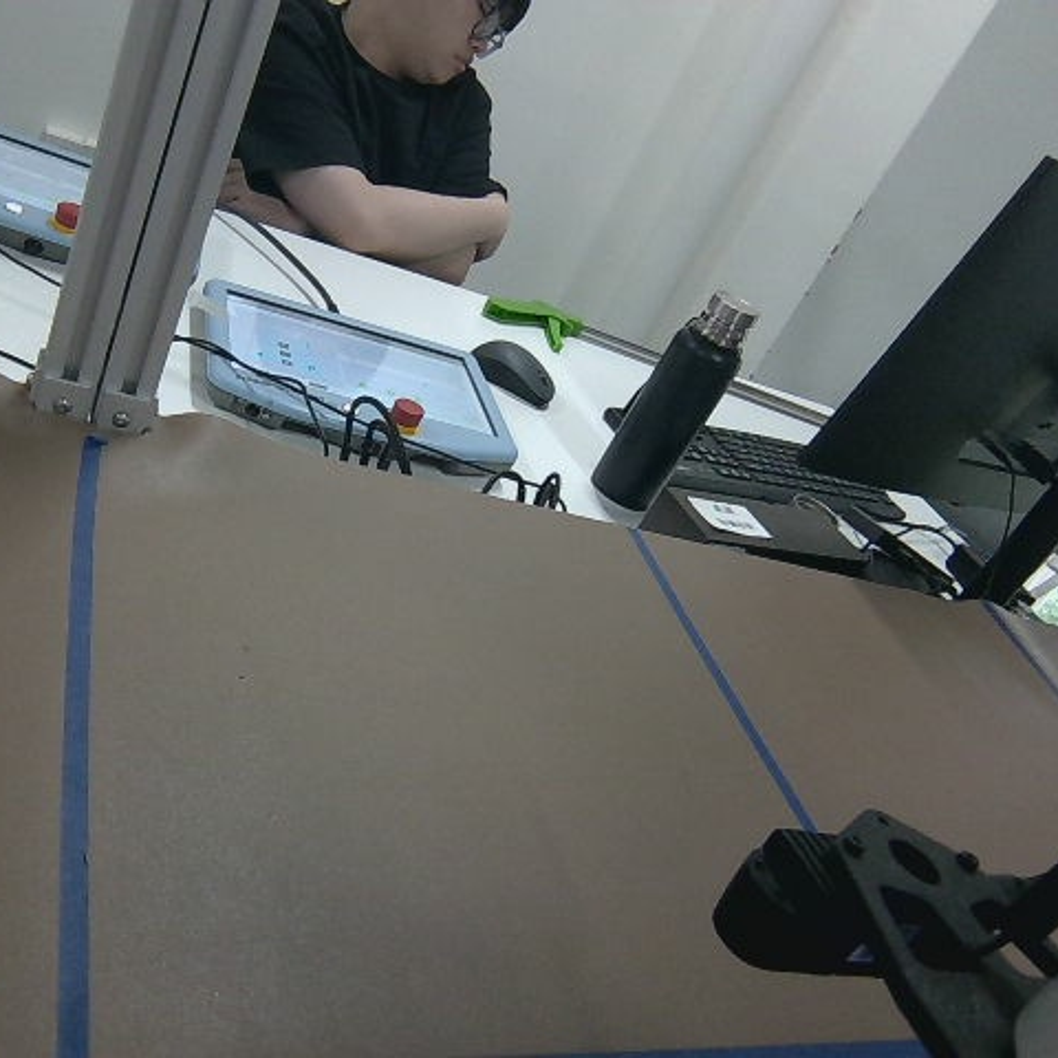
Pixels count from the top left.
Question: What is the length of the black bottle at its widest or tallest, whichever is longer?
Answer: 23.1 cm.

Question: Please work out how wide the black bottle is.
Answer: 6.7 cm.

